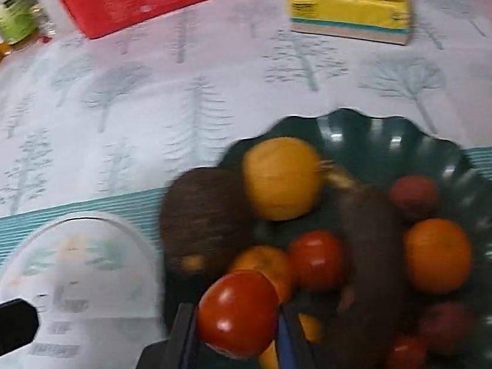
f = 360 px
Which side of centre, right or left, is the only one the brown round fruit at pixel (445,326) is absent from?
left
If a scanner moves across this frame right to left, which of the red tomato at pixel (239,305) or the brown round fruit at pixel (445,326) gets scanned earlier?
the brown round fruit
